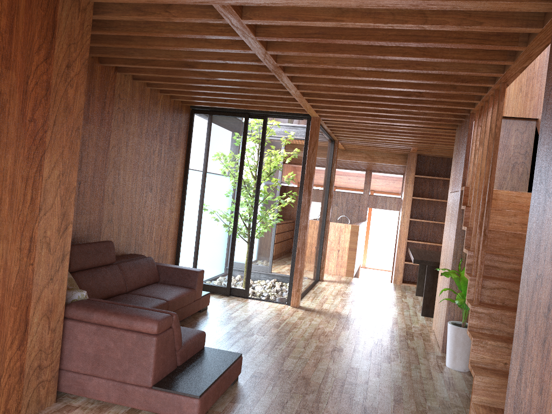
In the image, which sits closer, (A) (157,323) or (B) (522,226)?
(A) (157,323)

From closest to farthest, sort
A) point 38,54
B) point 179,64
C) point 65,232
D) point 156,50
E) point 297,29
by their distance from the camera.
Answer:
1. point 38,54
2. point 65,232
3. point 297,29
4. point 156,50
5. point 179,64

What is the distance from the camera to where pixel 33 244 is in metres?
2.45

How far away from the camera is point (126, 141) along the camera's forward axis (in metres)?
4.71

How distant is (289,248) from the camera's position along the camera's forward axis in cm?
1100

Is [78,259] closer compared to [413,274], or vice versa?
[78,259]

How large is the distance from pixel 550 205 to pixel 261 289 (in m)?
5.62

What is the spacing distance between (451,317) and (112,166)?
3.52 meters

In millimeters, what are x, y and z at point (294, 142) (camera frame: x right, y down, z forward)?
(188, -1247, 8801)

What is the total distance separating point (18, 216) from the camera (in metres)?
2.32

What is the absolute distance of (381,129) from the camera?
607 cm

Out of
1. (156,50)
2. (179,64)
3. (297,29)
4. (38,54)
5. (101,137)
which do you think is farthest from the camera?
(101,137)

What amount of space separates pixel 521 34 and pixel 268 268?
5911 mm

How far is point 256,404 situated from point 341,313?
2827mm

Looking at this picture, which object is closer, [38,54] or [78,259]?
[38,54]

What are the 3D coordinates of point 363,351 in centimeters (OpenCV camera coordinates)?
(72, 129, 434)

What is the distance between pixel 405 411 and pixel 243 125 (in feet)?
12.6

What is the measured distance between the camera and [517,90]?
250 inches

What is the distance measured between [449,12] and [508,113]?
4.87 meters

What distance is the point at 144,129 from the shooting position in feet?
16.4

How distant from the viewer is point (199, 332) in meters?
3.38

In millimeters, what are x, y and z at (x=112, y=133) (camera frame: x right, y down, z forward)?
(-1596, -713, 4463)

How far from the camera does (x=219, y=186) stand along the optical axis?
19.7ft
